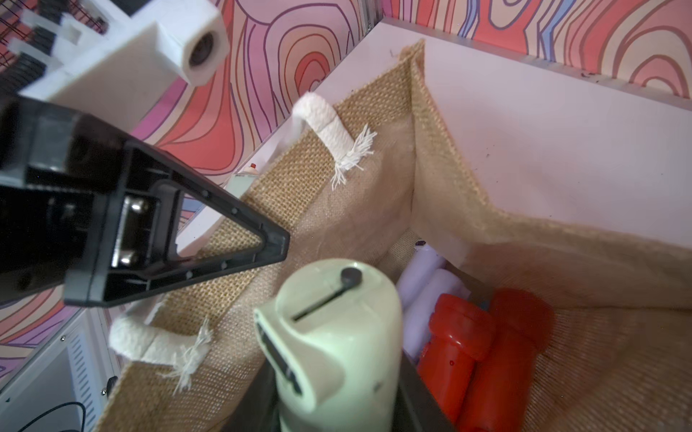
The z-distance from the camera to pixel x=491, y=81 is 15.6 in.
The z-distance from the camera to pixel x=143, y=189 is 4.2 in.
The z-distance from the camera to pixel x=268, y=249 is 5.2 in.
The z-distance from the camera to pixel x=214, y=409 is 5.7 in.
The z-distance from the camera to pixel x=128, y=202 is 4.0 in.
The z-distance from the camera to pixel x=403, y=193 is 8.2 in.
